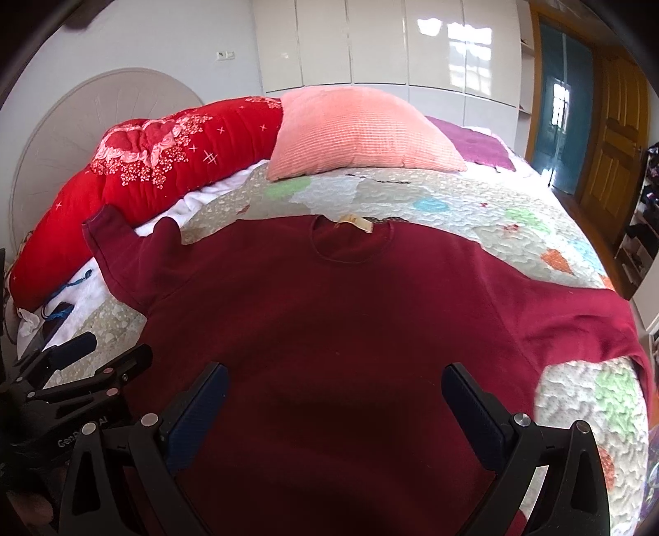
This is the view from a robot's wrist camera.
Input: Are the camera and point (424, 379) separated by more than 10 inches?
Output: No.
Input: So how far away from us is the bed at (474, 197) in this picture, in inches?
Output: Roughly 14.7 inches.
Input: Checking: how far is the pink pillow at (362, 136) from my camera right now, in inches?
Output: Roughly 16.3 inches.
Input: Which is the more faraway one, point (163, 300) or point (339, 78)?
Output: Point (339, 78).
